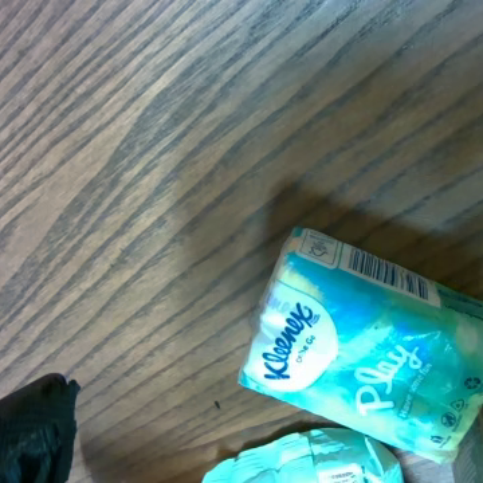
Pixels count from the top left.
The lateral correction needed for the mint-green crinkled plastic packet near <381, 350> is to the right.
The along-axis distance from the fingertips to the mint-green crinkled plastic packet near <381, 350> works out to 1.2 inches.
